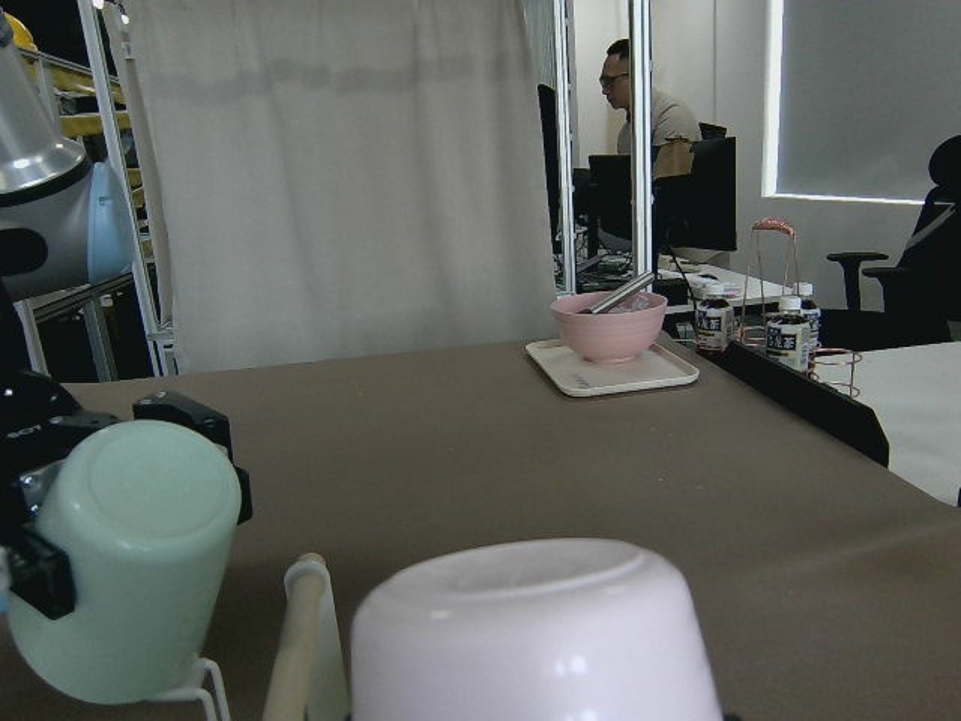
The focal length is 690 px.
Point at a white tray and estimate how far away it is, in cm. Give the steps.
Pixel: (655, 368)
Edge pixels: (541, 366), (697, 373)
Apparent size = √((697 − 541)² + (373 − 366)²) = 156 px
Real size ≈ 25.4 cm
Distance from the camera = focal length × real size / apparent size = 690 × 25.4 / 156 = 112.3 cm
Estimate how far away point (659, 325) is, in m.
1.159
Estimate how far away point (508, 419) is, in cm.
96.9
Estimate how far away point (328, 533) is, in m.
0.699
